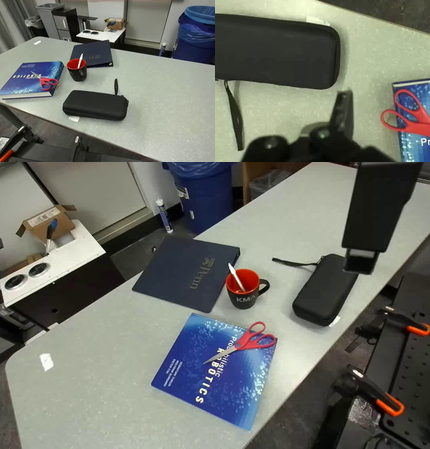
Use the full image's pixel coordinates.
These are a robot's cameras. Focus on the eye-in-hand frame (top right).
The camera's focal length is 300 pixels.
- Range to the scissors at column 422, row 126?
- 46.8 centimetres.
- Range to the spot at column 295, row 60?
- 48.3 centimetres.
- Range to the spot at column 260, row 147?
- 11.2 centimetres.
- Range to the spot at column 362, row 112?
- 53.1 centimetres.
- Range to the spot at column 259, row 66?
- 49.8 centimetres.
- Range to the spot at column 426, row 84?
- 46.0 centimetres.
